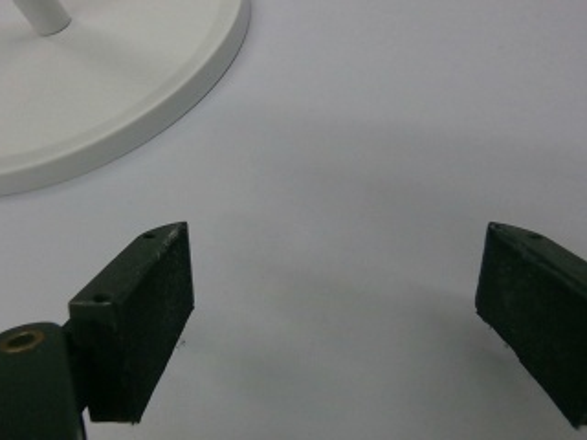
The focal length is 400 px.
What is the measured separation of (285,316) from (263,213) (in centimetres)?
3.8

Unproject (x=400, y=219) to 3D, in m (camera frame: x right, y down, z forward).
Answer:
(0.035, 0.000, 0.131)

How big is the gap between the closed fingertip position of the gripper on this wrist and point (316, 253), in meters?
0.018

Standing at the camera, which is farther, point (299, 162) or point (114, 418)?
point (299, 162)

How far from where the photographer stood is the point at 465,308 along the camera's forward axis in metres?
0.113

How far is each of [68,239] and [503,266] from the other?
5.53 inches

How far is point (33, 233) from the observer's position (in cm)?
14.9

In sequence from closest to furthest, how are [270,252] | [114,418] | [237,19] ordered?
1. [114,418]
2. [270,252]
3. [237,19]

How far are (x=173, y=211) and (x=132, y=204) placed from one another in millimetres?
17

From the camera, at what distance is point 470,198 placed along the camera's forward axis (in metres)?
0.131

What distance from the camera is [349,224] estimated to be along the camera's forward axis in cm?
13.3

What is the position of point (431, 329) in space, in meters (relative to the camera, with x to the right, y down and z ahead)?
(0.039, 0.031, 0.112)

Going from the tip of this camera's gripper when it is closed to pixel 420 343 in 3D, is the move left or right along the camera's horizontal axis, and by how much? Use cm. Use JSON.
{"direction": "right", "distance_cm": 2.5}

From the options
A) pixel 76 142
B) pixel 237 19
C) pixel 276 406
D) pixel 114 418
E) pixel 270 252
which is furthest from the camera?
pixel 237 19

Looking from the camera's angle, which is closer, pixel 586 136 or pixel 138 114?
pixel 586 136

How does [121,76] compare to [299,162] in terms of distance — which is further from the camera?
[121,76]

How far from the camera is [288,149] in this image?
0.154m

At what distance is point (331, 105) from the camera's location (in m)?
0.163

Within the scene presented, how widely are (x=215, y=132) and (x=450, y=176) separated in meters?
0.092

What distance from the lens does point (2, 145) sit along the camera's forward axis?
16.6cm

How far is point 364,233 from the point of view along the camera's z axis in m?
0.130

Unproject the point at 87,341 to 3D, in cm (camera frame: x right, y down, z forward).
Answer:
(-3.3, 1.9, 6.3)

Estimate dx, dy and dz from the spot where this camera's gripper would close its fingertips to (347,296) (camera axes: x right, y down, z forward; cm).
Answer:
(0.6, 1.7, 0.8)

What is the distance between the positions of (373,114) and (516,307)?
0.325 feet

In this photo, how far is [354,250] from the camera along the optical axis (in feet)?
0.419

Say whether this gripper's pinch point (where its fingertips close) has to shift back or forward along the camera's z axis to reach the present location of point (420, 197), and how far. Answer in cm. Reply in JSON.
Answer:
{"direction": "forward", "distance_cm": 2.2}

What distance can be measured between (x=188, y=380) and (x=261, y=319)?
0.087ft
